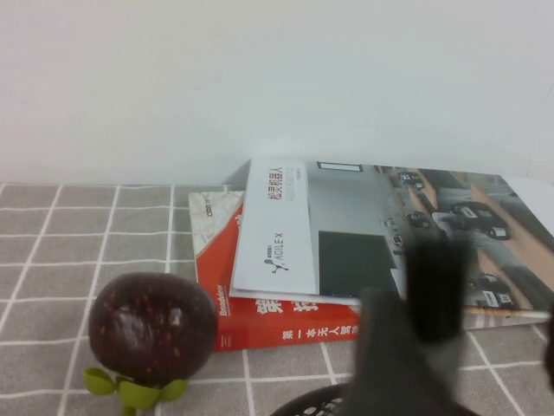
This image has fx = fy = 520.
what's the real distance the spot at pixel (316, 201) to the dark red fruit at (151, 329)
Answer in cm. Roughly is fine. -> 23 cm
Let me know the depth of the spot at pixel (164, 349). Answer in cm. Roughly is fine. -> 26 cm
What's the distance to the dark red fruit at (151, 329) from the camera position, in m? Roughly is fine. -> 0.26 m
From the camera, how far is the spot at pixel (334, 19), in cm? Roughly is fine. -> 42 cm
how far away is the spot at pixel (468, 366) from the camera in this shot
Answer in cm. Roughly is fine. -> 32 cm
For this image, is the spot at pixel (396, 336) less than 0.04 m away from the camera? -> no
